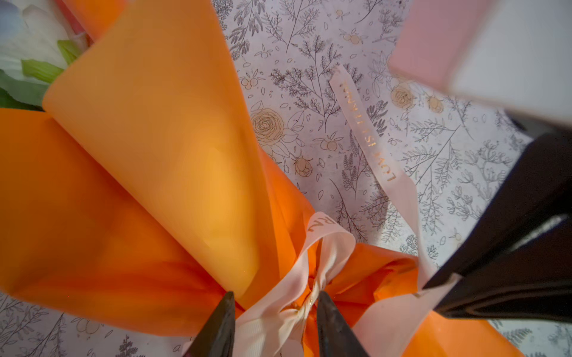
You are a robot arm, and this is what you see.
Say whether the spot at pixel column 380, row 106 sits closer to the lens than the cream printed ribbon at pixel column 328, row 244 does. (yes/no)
No
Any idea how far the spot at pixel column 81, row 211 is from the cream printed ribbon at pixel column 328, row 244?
5.7 inches
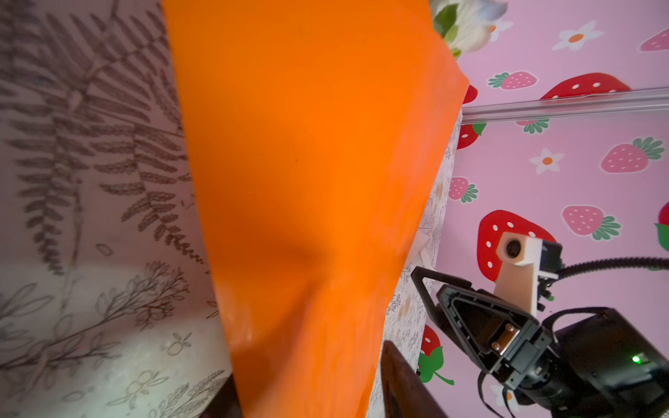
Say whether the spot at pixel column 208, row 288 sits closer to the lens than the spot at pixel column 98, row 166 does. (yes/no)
No
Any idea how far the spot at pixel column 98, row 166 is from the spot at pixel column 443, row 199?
25.1 inches
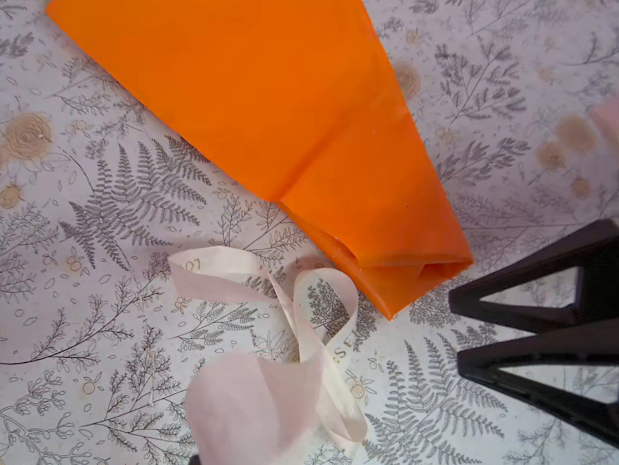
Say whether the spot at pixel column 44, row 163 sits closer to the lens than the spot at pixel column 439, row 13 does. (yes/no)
Yes
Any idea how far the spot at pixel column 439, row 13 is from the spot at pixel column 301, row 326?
13.9 inches
